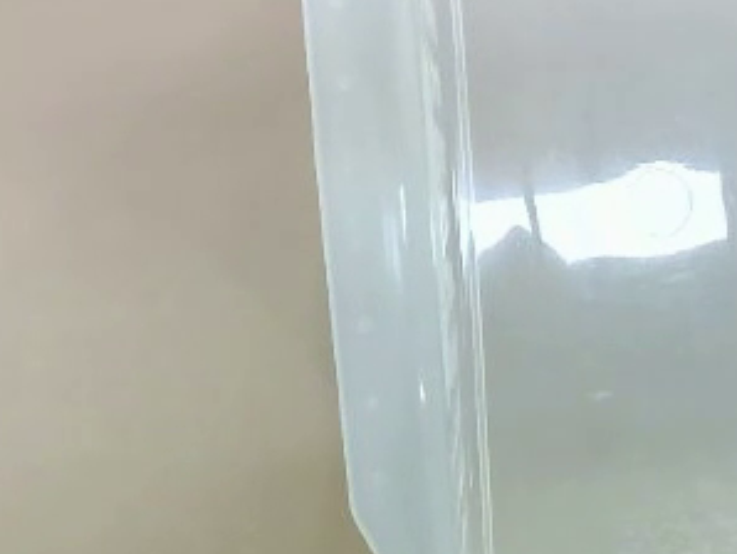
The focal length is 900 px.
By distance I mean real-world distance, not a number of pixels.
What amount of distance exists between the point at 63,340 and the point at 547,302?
0.405 feet

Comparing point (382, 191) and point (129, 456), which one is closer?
point (382, 191)

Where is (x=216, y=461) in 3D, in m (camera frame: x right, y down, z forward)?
(-0.039, 0.047, 0.225)

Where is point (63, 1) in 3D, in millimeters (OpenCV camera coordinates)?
(-78, -72, 215)

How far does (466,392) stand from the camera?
0.22 meters

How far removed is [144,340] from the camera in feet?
0.73

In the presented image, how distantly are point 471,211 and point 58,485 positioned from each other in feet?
0.43

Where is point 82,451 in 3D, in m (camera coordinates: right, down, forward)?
(-0.076, 0.045, 0.228)

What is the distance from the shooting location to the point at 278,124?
215 mm

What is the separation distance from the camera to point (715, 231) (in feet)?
0.68

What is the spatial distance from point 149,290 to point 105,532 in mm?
68

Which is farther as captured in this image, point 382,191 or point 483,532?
point 483,532

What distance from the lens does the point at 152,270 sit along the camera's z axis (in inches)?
8.70

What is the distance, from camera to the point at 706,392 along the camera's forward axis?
8.44 inches

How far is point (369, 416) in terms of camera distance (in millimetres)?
107

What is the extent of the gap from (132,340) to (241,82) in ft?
0.23

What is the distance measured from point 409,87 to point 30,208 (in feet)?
0.49

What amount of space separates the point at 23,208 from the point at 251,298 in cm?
6.5

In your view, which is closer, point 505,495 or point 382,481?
point 382,481

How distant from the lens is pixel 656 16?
20.2cm

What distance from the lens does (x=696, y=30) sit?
202 mm
